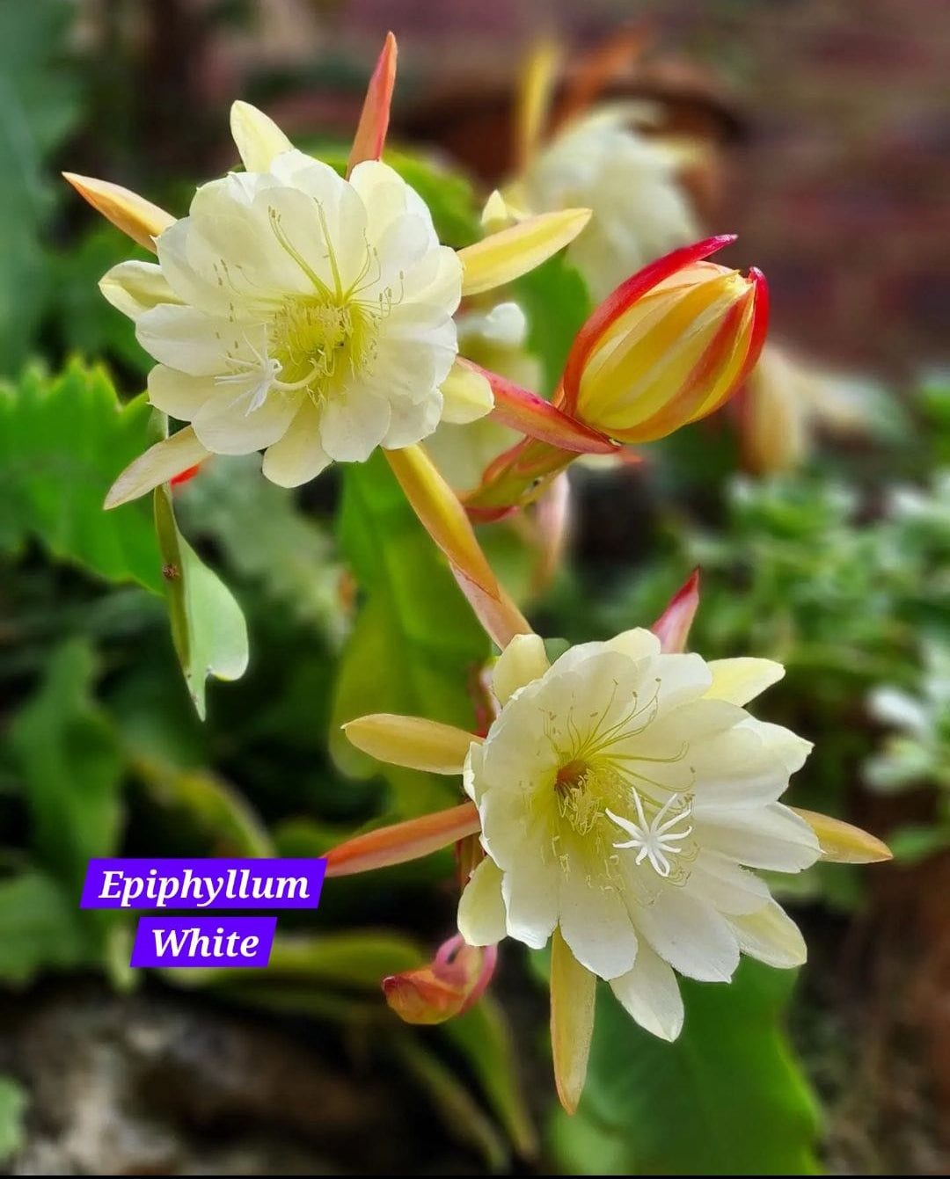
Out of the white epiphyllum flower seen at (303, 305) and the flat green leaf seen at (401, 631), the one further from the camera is the flat green leaf.
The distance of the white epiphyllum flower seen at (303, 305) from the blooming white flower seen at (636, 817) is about 17.0 cm.
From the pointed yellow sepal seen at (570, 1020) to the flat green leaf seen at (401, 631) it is 15.7 cm.
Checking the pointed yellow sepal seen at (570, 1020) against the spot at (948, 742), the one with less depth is the pointed yellow sepal seen at (570, 1020).
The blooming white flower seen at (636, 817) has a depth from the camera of 45.2 cm.
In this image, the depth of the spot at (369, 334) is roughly 43.5 cm.
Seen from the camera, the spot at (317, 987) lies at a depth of 68.8 cm.
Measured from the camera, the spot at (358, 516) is 54.2 cm away.
